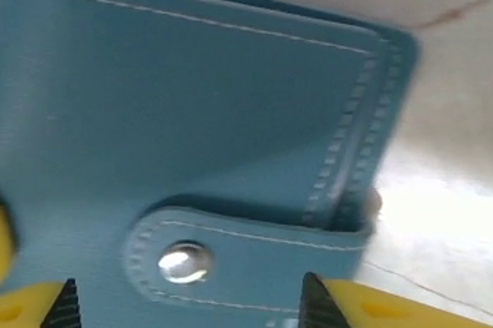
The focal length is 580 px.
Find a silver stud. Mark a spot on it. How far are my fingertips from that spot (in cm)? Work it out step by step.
Where the fingertips would meet: pixel (189, 311), depth ≈ 9.3 cm
Silver stud: pixel (185, 262), depth ≈ 11.3 cm
Forward = object depth − fingertip depth = 11.3 − 9.3 = 2.0 cm
Right of the fingertips ≈ -0.1 cm
Down from the fingertips ≈ -0.2 cm
Total distance = √(forward² + right² + down²) = √(2.0² + (-0.1)² + (-0.2)²) = 2.0 cm
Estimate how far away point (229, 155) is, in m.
0.109
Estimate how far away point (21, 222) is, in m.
0.115
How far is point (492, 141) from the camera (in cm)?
11.0
